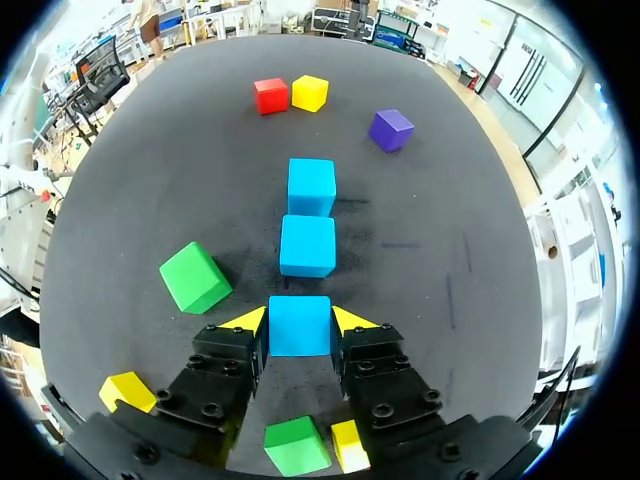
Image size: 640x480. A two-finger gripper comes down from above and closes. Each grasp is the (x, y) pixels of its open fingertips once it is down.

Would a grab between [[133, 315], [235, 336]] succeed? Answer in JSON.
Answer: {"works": false, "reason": "slips"}

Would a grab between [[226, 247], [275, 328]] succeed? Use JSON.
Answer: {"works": false, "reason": "slips"}

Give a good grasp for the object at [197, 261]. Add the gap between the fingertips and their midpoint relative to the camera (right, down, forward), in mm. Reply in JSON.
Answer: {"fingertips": [[174, 304], [233, 259]], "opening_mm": 53, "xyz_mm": [-67, 32, 122]}

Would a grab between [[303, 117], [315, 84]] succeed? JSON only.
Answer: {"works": true}

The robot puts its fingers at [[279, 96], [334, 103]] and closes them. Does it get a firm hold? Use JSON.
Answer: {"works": false, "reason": "blocked"}

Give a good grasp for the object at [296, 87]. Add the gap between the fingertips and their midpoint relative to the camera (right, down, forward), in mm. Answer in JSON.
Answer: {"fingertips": [[290, 89], [326, 111]], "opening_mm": 62, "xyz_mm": [0, -150, 202]}

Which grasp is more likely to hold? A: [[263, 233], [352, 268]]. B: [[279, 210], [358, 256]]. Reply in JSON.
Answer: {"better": "A", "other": "blocked"}

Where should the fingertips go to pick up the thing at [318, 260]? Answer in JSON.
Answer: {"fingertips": [[264, 250], [345, 254]]}

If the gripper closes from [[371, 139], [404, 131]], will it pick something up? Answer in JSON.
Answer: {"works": true}

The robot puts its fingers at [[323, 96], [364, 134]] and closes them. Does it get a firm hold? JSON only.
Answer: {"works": false, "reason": "slips"}

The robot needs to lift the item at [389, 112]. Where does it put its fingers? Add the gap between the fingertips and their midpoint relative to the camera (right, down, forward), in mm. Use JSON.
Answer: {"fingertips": [[366, 113], [415, 160]], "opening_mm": 77, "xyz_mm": [86, -101, 189]}

